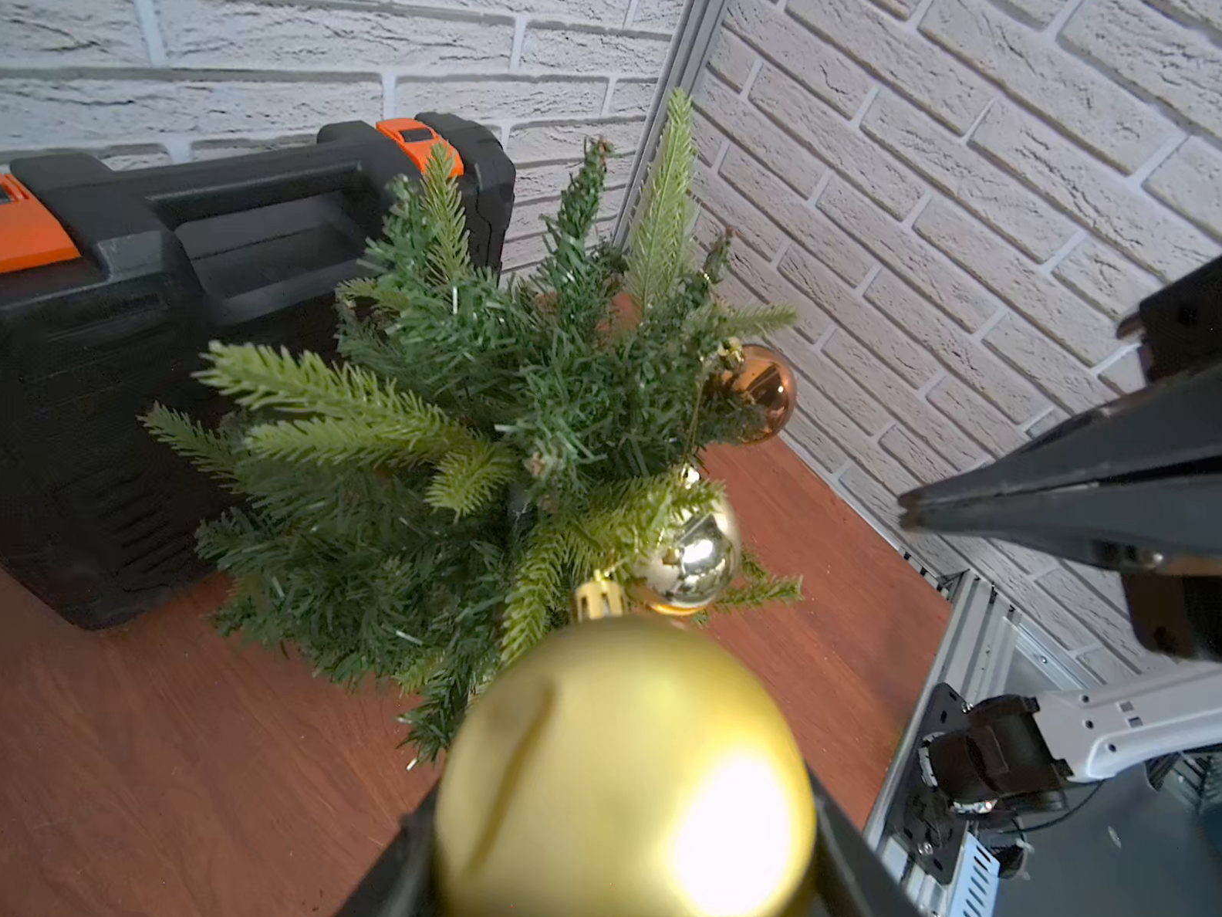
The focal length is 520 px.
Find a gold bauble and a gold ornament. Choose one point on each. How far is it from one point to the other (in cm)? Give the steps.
Gold bauble: pixel (627, 805), depth ≈ 6.4 cm
Gold ornament: pixel (766, 377), depth ≈ 24.9 cm
Offset across the image ≈ 10.5 cm
Depth offset = 24.9 - 6.4 = 18.5 cm
Total distance = √(offset across the image² + depth offset²) = √(10.5² + 18.5²) = 21.3 cm
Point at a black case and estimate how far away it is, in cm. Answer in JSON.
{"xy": [41, 355], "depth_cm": 22.4}
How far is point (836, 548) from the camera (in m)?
0.70
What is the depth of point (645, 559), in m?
0.20
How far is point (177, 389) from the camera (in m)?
0.28
